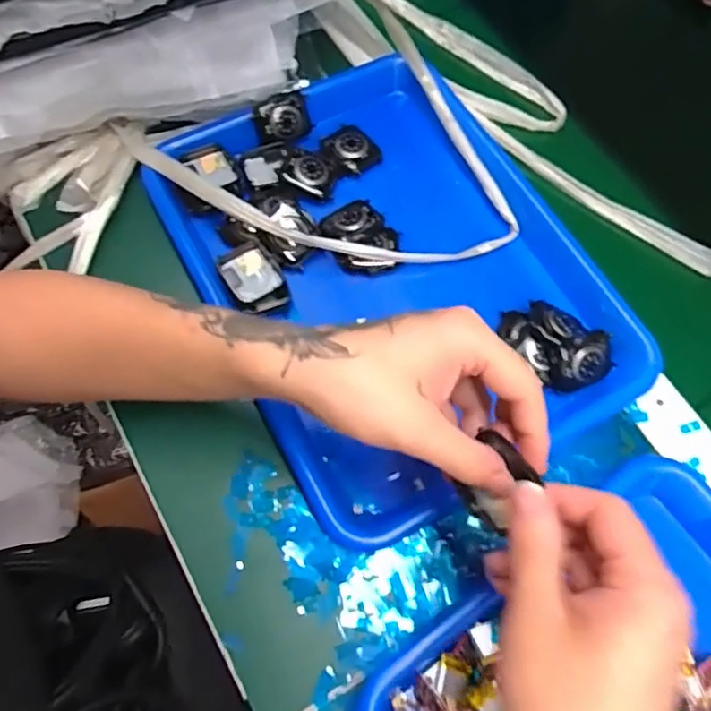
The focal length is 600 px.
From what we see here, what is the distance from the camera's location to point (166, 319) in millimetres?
303

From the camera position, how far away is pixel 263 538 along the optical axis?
1.213ft

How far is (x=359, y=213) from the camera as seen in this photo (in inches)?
17.17

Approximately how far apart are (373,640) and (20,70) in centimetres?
41.1

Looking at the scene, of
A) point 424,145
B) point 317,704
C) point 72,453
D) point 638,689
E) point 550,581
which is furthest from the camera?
point 72,453

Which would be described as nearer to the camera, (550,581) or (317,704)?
(550,581)

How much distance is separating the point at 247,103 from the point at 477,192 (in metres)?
0.191

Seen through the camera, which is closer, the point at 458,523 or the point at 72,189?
the point at 458,523

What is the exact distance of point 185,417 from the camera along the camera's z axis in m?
0.396

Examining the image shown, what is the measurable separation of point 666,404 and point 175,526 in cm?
33.6

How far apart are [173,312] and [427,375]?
0.440ft

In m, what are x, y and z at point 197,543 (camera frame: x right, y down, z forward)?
(-0.098, 0.116, 0.368)

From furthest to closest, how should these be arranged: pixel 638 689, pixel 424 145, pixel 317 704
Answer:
1. pixel 424 145
2. pixel 317 704
3. pixel 638 689

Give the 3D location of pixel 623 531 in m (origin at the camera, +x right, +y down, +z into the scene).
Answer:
(0.109, 0.072, 0.243)

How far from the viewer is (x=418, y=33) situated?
1.754 ft

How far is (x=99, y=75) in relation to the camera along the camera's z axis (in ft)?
1.316

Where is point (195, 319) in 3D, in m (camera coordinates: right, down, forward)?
(-0.080, -0.018, 0.299)

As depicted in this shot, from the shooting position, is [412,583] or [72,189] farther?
[72,189]

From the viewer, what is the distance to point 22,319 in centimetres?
32.6

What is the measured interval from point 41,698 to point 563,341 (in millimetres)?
389

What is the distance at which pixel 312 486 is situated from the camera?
14.72 inches

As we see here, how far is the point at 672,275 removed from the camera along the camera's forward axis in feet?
1.523

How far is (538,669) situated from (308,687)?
0.160 metres
